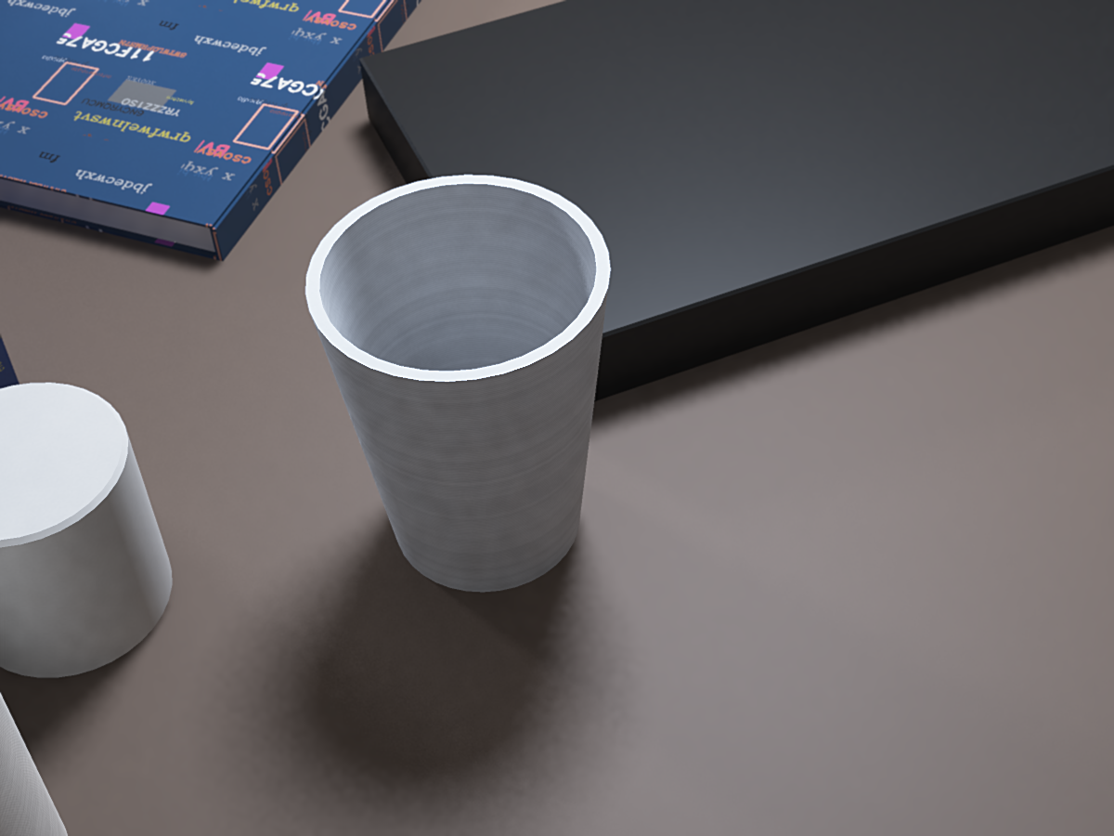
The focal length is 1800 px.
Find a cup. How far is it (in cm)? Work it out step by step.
Pixel: (461, 306)
Endpoints: (420, 181), (563, 555)
Span in the image = sqrt((563 - 420)^2 + (555 - 181)^2) = 400 px
True span ≈ 9.7 cm
Distance = focal length * true span / span in the image = 1800 * 9.7 / 400 = 43.6 cm
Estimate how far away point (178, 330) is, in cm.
50.9
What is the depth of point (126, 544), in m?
0.41
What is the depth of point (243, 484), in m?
0.47
